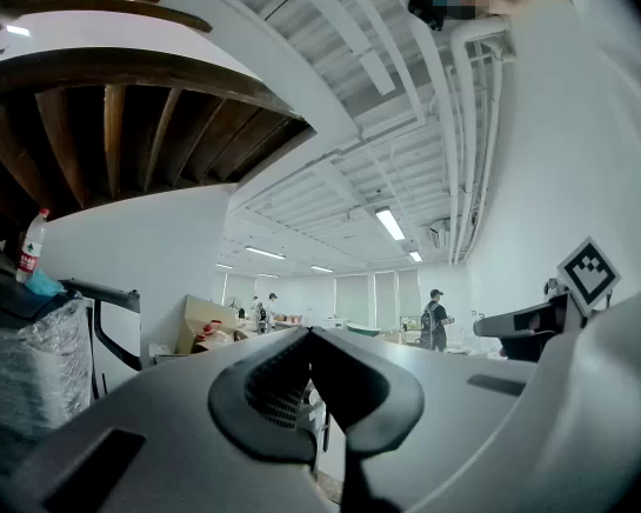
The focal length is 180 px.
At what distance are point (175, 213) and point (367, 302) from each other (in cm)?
522.8

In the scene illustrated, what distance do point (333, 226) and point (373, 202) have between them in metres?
1.277

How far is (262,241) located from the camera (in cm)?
405.6

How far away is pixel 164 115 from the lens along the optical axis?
19.87 inches

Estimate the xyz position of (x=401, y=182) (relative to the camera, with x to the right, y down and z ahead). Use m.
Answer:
(1.046, -0.919, 2.063)

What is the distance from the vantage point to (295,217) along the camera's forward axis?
3061mm

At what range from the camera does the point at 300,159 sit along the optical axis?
4.684ft

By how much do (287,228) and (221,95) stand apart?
293.0cm

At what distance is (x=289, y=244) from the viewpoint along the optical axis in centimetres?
420.4

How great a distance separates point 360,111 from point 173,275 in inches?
81.80

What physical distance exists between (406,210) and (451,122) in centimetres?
186.0

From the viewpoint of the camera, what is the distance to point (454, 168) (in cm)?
131.4

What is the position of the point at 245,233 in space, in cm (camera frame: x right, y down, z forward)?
(-163.1, -48.8, 362.4)

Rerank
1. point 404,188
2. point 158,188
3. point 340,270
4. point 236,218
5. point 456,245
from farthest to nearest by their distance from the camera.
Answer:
point 340,270, point 456,245, point 236,218, point 404,188, point 158,188

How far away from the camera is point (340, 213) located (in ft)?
8.533

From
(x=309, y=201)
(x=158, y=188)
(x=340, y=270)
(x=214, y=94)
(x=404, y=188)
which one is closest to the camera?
(x=214, y=94)

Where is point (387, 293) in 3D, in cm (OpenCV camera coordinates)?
(201.1, 112.3, 518.7)

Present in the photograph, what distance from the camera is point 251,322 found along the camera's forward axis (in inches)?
218.43

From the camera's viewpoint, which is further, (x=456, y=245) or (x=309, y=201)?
(x=456, y=245)

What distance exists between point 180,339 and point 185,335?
178mm

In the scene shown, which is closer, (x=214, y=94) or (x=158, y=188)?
(x=214, y=94)

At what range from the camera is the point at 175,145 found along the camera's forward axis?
0.831 meters

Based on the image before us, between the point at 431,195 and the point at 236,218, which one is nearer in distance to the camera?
the point at 431,195
